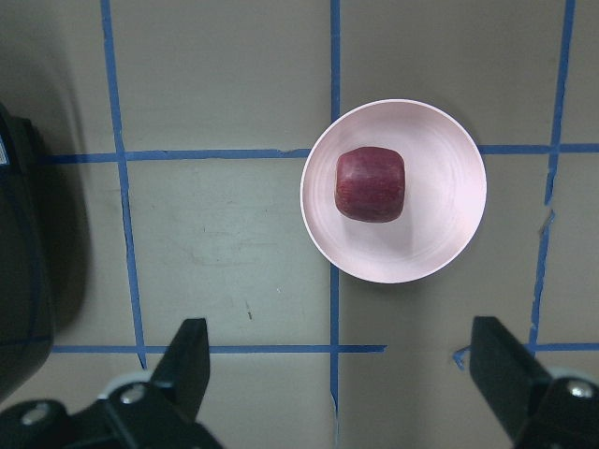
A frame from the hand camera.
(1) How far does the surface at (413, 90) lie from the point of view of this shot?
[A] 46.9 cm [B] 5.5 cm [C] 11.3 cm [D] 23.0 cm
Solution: A
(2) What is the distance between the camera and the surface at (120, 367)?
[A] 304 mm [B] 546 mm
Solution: B
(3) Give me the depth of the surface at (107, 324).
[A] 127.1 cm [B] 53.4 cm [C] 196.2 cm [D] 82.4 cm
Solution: B
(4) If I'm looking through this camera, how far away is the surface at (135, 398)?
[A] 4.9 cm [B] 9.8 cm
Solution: B
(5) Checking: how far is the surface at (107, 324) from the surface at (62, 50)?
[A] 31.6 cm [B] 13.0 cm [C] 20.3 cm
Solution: A
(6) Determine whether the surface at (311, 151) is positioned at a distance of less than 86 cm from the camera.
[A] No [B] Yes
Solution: B
